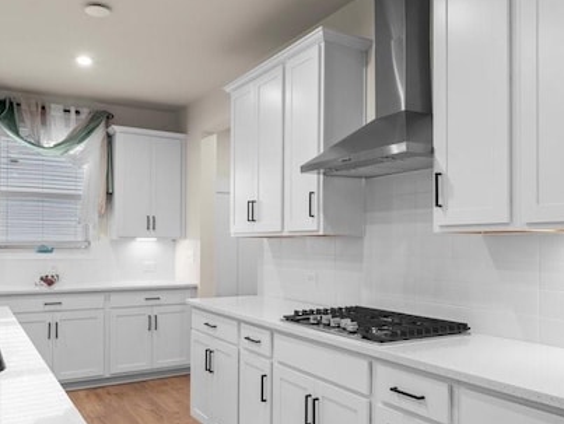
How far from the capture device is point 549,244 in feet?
6.90

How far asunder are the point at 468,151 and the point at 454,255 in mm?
614

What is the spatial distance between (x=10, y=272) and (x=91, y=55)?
2.30 m

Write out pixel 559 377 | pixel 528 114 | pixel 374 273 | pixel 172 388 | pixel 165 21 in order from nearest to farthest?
pixel 559 377, pixel 528 114, pixel 374 273, pixel 165 21, pixel 172 388

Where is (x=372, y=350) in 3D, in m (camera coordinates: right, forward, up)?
(0.35, 2.00, -0.53)

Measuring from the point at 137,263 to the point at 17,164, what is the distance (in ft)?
5.06

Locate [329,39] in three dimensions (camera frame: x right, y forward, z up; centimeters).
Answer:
(26, 301, 95)

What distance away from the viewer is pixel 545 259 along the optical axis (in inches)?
83.3

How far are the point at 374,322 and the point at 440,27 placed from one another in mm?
1312

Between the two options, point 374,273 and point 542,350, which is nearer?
point 542,350

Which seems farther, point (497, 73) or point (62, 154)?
point (62, 154)

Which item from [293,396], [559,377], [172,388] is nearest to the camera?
[559,377]

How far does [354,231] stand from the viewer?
121 inches

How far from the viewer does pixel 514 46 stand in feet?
6.40

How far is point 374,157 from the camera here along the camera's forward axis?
2.34 meters

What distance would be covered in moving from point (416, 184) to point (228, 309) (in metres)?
1.36

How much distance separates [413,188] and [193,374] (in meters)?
2.02

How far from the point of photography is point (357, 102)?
10.3 feet

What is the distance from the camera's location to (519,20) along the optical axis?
76.0 inches

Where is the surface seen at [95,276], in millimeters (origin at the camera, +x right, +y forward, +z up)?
(-1939, 5518, -674)

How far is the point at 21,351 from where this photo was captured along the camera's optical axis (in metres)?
1.84

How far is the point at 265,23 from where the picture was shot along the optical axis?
3.65 m
